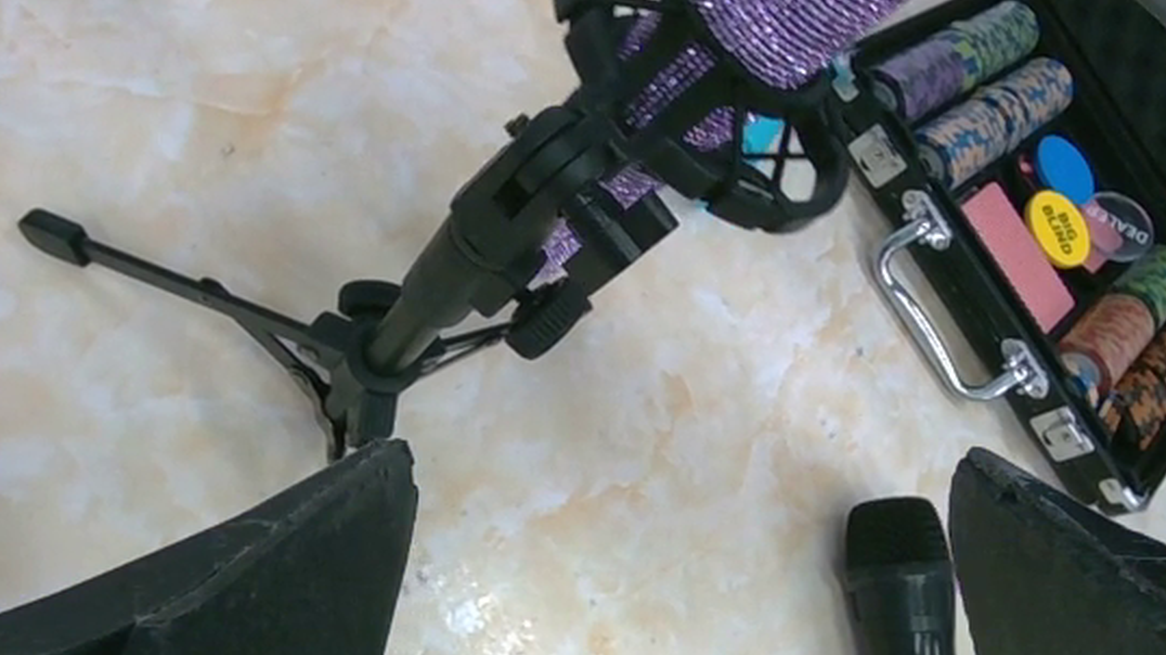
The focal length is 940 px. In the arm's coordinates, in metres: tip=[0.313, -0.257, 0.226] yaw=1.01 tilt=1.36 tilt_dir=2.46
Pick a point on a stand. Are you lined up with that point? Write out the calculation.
Stand: at (371, 345)
Going straight down, the gripper lands at: (361, 648)
Gap right in the image ~ -0.027 m
Gap up in the image ~ 0.071 m
Image right, in the arm's axes = (cos(yaw), sin(yaw)) = (cos(1.01), sin(1.01)) = (0.532, 0.847)
Image up, in the arm's axes = (-sin(yaw), cos(yaw)) = (-0.847, 0.532)
Move = gap right * image right + gap up * image up = -0.027 * (0.532, 0.847) + 0.071 * (-0.847, 0.532) = (-0.075, 0.015) m
Goal = tip + move = (0.313, -0.257) + (-0.075, 0.015) = (0.238, -0.242) m
Length of the move = sqrt((-0.075)**2 + 0.015**2) = 0.076 m
Lined up (within 0.02 m)? 0.076 >= 0.02, so no
